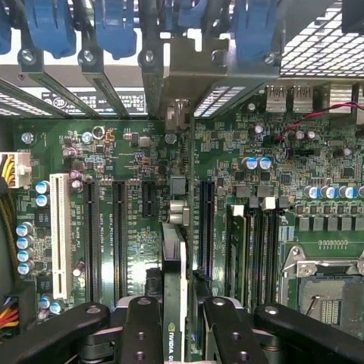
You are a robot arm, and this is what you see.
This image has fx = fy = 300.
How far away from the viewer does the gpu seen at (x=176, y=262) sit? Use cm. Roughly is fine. 13 centimetres
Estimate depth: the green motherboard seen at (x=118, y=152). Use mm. 208 millimetres
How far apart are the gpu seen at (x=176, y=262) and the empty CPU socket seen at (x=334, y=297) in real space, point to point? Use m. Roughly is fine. 0.16 metres
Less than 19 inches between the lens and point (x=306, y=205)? Yes
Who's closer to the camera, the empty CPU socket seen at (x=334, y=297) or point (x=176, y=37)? Point (x=176, y=37)
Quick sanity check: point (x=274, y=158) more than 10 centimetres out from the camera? Yes
